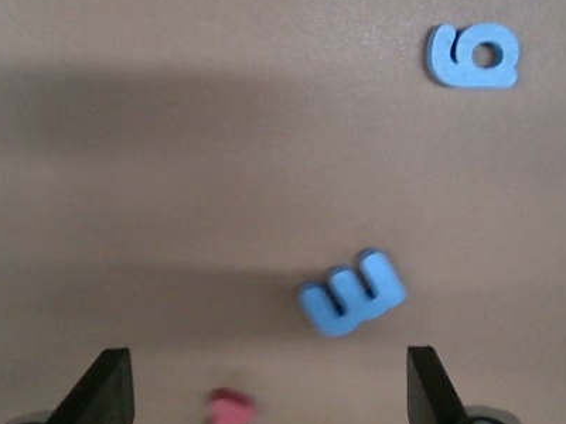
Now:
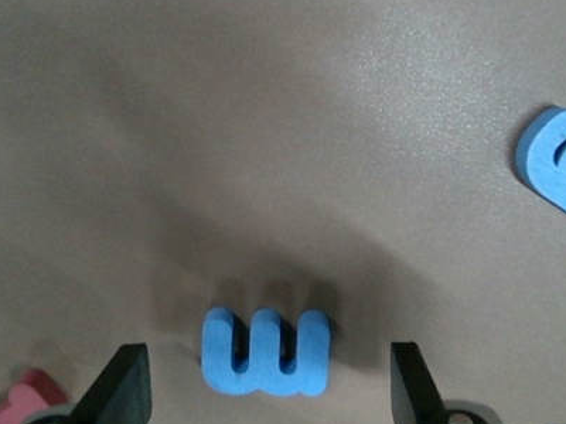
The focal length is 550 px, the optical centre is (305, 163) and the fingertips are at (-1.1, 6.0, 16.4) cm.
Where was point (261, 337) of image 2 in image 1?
[342, 285]
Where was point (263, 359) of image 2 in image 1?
[354, 299]
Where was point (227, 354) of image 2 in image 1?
[327, 309]
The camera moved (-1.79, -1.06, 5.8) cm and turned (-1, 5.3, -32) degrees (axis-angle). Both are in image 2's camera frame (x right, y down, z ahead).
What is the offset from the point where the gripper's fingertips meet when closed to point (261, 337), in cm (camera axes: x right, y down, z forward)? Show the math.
Match in image 1: (342, 285)
Lens distortion: small
Without the rotation = (342, 285) rotated by (1, -5.3, 32) degrees = (226, 263)
Shift in y = 263 - 337 = -74 px
Pixels from centre = 263 - 163 = 100 px
Depth = (focal length * move down - pixels from centre * move ahead) / shift = (550 * (-1.06) - 100 * 5.8) / (-74) = (-583 - 580) / (-74) = -1163 / (-74) = 15.7 cm
Right of the camera = (x - centre x) * depth / focal length = (261 - 305) * 15.7 / 550 = -1.3 cm
Down from the camera = (y - centre y) * depth / focal length = (337 - 163) * 15.7 / 550 = 5.0 cm
From the fingertips = (right, down, depth) - fingertips = (-1.3, 5.0, 15.7) - (-1.1, 6.0, 16.4) = (-0.2, -1.0, -0.7) cm
Would closing now pinch that exact spot? maybe
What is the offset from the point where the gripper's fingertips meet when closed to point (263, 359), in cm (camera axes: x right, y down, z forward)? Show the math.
Match in image 1: (354, 299)
Lens distortion: small
Without the rotation = (354, 299) rotated by (1, -5.3, 32) degrees = (229, 281)
Shift in y = 281 - 359 = -78 px
Pixels from centre = 281 - 163 = 118 px
Depth = (focal length * move down - pixels from centre * move ahead) / shift = (550 * (-1.06) - 118 * 5.8) / (-78) = (-583 - 684.4) / (-78) = -1267.4 / (-78) = 16.2 cm
Right of the camera = (x - centre x) * depth / focal length = (263 - 305) * 16.2 / 550 = -1.2 cm
Down from the camera = (y - centre y) * depth / focal length = (359 - 163) * 16.2 / 550 = 5.8 cm
From the fingertips = (right, down, depth) - fingertips = (-1.2, 5.8, 16.2) - (-1.1, 6.0, 16.4) = (-0.1, -0.2, -0.2) cm
Would closing now pinch that exact spot? yes
